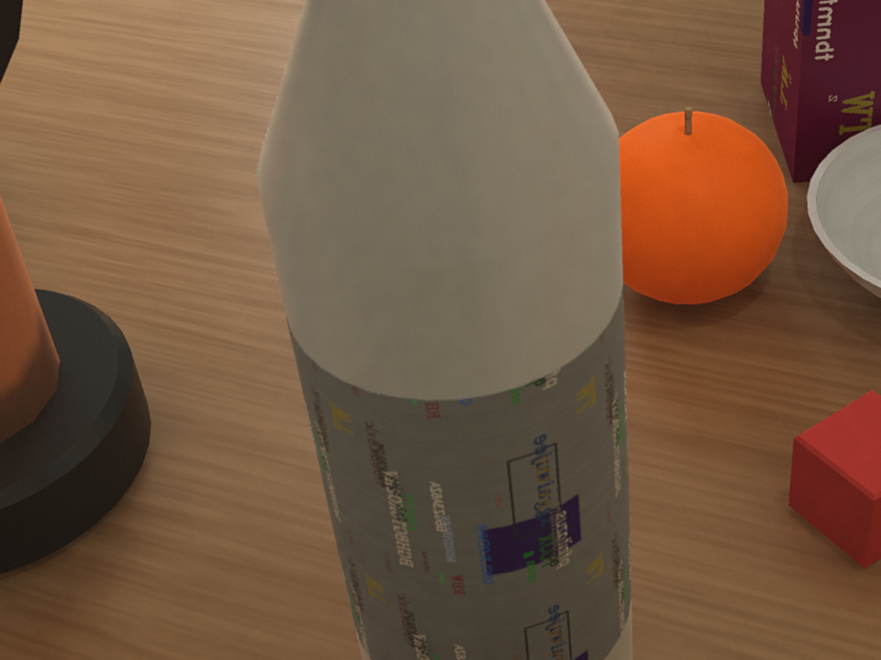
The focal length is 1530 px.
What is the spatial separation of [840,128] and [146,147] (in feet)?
0.961

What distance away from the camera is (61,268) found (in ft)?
1.998

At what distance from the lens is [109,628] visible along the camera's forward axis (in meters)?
0.471

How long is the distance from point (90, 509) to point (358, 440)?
0.620 ft

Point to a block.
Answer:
(842, 478)

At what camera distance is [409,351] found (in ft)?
1.009

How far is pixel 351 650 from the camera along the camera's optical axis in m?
0.455

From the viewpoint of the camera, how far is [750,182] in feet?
1.692

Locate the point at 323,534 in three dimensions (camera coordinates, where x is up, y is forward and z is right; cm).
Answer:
(-6.6, 49.0, -3.8)

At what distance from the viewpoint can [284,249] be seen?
1.021ft

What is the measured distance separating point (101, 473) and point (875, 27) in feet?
1.036

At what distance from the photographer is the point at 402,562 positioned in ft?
1.168

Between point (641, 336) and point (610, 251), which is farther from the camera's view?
point (641, 336)

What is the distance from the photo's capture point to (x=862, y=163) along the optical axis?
575mm

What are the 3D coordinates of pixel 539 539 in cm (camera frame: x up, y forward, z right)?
(-4.8, 34.9, 2.3)

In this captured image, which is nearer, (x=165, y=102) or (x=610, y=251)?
(x=610, y=251)

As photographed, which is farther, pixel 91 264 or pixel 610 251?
pixel 91 264
